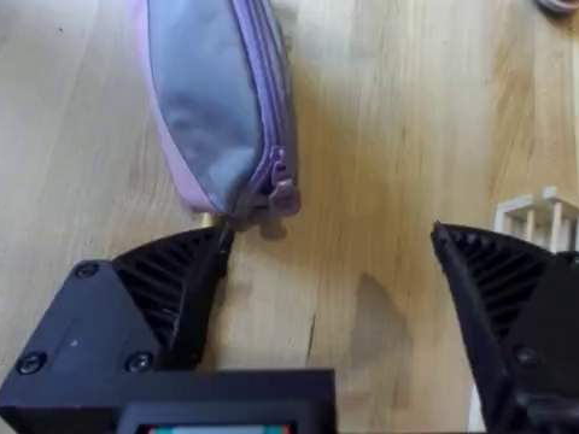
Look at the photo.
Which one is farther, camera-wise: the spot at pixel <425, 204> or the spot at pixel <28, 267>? spot at pixel <425, 204>
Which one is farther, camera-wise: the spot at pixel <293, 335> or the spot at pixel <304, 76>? spot at pixel <304, 76>
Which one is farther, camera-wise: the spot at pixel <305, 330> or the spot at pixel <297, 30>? spot at pixel <297, 30>
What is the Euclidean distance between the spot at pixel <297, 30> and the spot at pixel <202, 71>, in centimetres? 14.7
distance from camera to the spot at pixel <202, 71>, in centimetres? 23.6
